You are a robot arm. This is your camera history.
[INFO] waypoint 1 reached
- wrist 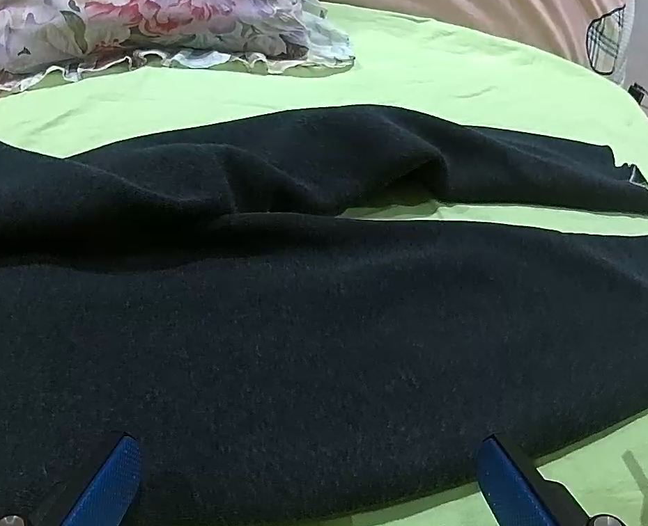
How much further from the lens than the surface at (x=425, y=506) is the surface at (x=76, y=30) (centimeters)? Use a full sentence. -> The surface at (x=76, y=30) is more remote from the camera than the surface at (x=425, y=506) by 24.4 cm.
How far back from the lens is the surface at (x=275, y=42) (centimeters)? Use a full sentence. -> The distance from the camera to the surface at (x=275, y=42) is 45.0 cm.
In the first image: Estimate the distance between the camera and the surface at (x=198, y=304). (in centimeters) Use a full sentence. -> The surface at (x=198, y=304) sits 15.8 cm from the camera.
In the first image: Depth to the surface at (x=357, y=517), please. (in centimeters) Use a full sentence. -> The distance between the lens and the surface at (x=357, y=517) is 12.0 cm.
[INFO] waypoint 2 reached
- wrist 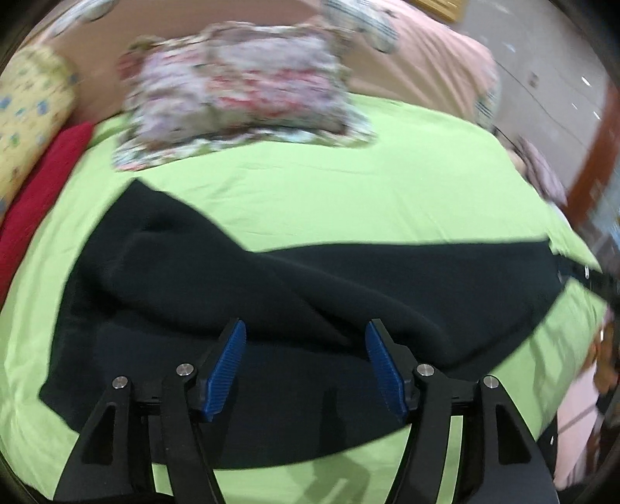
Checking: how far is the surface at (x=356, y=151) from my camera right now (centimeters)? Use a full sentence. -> Looking through the camera, the surface at (x=356, y=151) is about 39.1 cm away.
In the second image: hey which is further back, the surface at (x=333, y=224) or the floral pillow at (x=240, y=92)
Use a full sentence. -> Of the two, the surface at (x=333, y=224) and the floral pillow at (x=240, y=92), the farther is the floral pillow at (x=240, y=92).
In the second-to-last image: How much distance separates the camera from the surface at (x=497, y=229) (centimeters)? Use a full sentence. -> The depth of the surface at (x=497, y=229) is 21.5 cm.
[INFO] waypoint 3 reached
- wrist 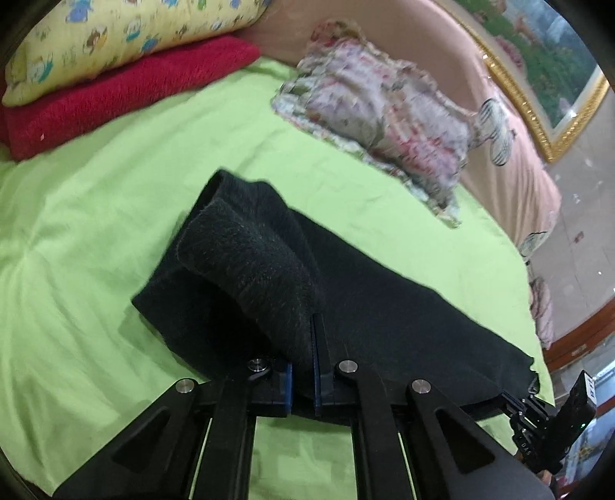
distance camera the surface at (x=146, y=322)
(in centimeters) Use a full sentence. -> The camera is separated from the surface at (x=146, y=322) by 12.5 cm.
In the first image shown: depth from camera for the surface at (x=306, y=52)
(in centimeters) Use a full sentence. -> The surface at (x=306, y=52) is at a depth of 47.1 cm.
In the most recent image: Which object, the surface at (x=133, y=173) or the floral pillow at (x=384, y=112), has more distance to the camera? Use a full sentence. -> As for the surface at (x=133, y=173) and the floral pillow at (x=384, y=112), the farther away is the floral pillow at (x=384, y=112).
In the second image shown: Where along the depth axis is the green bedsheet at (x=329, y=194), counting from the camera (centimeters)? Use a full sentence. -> In camera coordinates, the green bedsheet at (x=329, y=194) has a depth of 30.6 cm.
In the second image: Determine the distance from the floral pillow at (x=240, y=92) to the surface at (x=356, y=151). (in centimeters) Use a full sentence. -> The floral pillow at (x=240, y=92) and the surface at (x=356, y=151) are 22.8 cm apart.
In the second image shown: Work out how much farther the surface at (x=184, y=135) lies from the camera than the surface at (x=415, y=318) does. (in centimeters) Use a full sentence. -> The extra depth of the surface at (x=184, y=135) over the surface at (x=415, y=318) is 19.3 cm.
